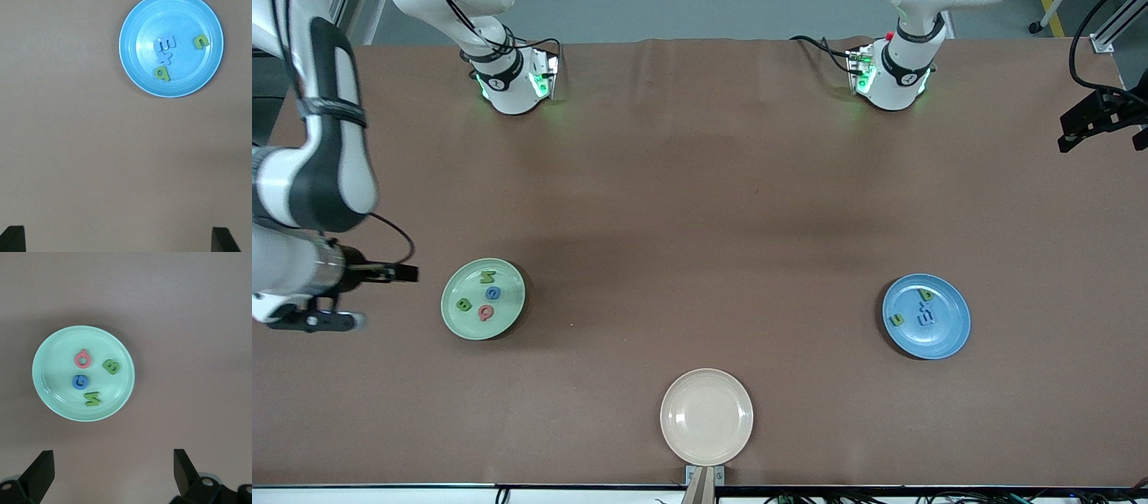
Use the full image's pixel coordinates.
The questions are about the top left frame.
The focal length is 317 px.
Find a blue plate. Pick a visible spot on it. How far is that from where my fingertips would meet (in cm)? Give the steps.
Where the fingertips would meet: pixel (118, 245), depth ≈ 16.4 cm
Blue plate: pixel (144, 76), depth ≈ 63.4 cm
Ahead = object depth - fingertip depth = 63.4 - 16.4 = 47.0 cm
Right of the fingertips ≈ 2.2 cm
Down from the fingertips ≈ -16.0 cm
Distance = √(ahead² + right² + down²) = √(47.0² + 2.2² + (-16.0)²) = 49.7 cm
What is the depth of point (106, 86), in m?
0.655
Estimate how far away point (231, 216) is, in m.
0.678
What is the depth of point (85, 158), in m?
0.686
